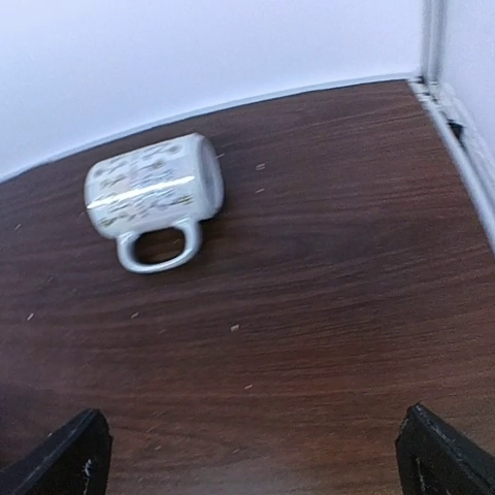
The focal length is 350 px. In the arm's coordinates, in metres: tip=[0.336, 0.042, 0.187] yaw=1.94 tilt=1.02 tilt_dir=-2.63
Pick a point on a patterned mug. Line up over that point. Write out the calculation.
Patterned mug: at (165, 185)
Spot straight below the gripper: (310, 442)
Offset right in the picture ~ -0.101 m
Offset up in the picture ~ 0.211 m
Picture right, in the arm's axes = (cos(yaw), sin(yaw)) = (cos(1.94), sin(1.94)) = (-0.361, 0.933)
Picture up, in the arm's axes = (-sin(yaw), cos(yaw)) = (-0.933, -0.361)
Move = offset right * picture right + offset up * picture up = -0.101 * (-0.361, 0.933) + 0.211 * (-0.933, -0.361) = (-0.160, -0.170) m
New position = tip + move = (0.336, 0.042) + (-0.160, -0.170) = (0.176, -0.128) m
Length of the move = sqrt((-0.160)**2 + (-0.170)**2) = 0.233 m
Already lined up (within 0.02 m)? 0.233 >= 0.02, so no
